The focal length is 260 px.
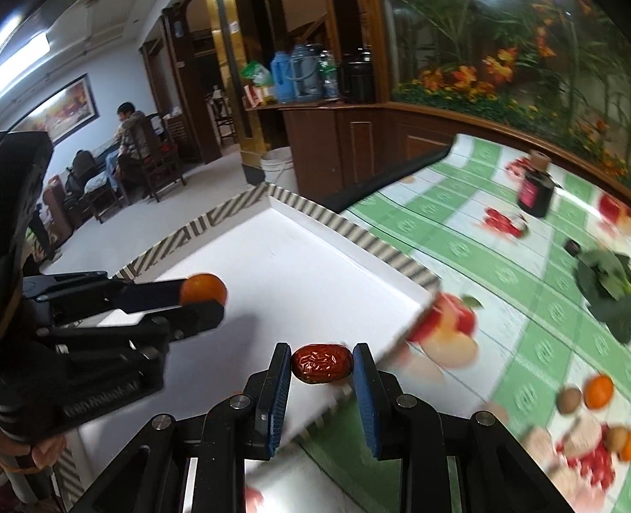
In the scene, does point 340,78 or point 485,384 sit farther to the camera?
point 340,78

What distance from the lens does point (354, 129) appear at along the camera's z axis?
48.81 inches

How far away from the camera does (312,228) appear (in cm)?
26.8

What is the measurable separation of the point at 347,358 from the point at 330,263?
13.8 centimetres

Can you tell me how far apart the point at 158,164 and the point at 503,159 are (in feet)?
10.105

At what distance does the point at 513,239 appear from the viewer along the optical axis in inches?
9.90

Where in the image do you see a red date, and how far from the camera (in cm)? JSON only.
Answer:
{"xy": [321, 363], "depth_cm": 10.6}

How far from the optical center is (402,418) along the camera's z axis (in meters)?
0.065

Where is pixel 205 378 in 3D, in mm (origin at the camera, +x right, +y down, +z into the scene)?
(-82, 88, 168)

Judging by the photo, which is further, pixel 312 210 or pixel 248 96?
pixel 248 96

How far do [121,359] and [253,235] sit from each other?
0.714 ft

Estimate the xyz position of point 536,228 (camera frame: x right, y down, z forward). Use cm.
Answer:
(29.8, -4.8, 26.3)

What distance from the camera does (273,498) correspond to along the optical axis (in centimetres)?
10.5

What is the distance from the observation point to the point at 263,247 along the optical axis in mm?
265

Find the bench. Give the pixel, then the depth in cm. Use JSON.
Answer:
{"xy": [507, 276], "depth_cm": 21.0}

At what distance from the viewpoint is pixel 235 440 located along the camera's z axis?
5.8 cm

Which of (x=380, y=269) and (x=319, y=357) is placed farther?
(x=380, y=269)

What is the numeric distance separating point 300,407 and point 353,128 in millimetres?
1341

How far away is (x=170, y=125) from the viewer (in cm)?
299.9
